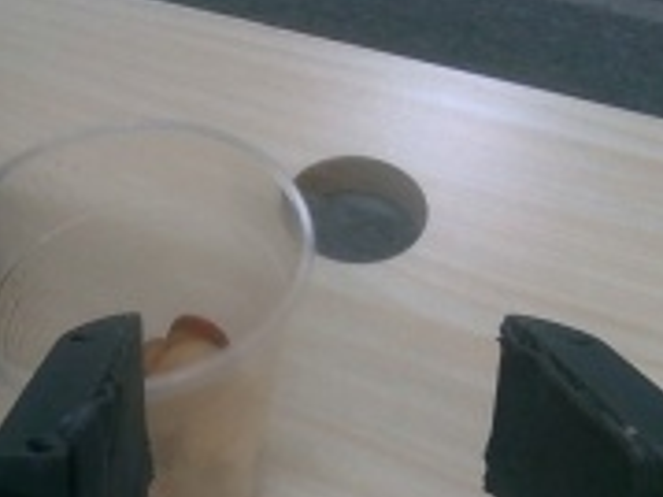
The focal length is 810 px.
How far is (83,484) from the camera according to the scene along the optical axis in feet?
0.228

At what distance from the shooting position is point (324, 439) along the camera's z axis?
231 millimetres

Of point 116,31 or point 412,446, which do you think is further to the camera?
point 116,31

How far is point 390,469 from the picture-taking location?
0.227m

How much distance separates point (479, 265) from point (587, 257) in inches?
1.43

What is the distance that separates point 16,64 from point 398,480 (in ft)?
0.747

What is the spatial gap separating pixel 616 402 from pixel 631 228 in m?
0.224

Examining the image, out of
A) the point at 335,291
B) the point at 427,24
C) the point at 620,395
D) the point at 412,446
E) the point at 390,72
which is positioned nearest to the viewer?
the point at 620,395

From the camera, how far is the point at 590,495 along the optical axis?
0.257ft

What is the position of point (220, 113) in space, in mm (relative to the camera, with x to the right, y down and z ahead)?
(-44, -52, 314)

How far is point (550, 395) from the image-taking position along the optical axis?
0.285 feet

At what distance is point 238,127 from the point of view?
0.309 meters

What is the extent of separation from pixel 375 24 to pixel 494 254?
110.3 cm

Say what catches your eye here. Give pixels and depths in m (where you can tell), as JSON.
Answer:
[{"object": "tabletop", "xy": [361, 209], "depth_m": 0.289}, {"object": "clear plastic cup", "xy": [216, 446]}]

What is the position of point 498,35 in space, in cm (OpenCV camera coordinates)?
(25.4, -32.8, 131.9)

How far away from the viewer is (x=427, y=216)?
287mm

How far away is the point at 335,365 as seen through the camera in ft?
0.811

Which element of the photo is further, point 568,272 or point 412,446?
point 568,272
